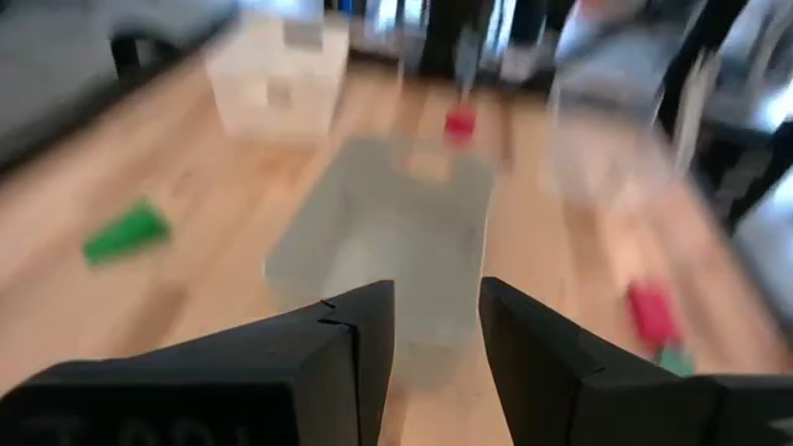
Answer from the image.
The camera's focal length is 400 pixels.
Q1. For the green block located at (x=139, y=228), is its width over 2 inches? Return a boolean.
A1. false

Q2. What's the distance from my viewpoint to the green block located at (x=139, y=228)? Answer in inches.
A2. about 13.0 inches

